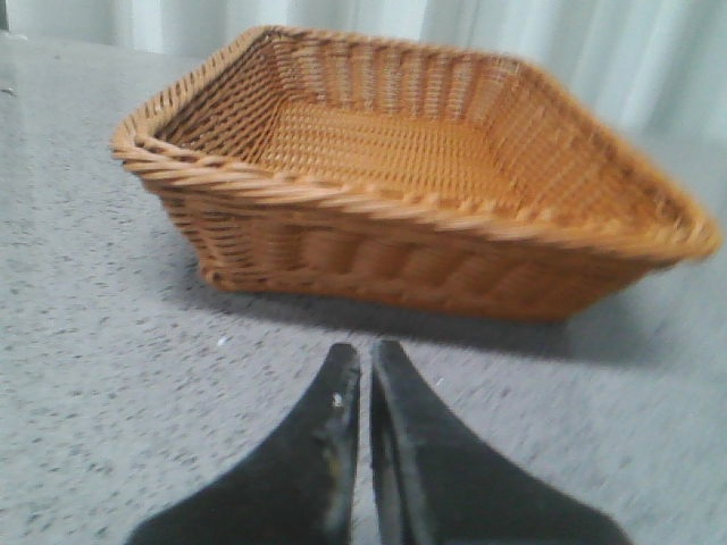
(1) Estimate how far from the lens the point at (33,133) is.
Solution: roughly 14.5 inches
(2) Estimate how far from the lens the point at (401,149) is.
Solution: roughly 16.2 inches
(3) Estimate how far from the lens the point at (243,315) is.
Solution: roughly 9.3 inches
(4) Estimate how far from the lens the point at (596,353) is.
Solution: roughly 9.9 inches
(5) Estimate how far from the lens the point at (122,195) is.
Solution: roughly 12.2 inches
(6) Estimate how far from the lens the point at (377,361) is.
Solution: roughly 4.0 inches
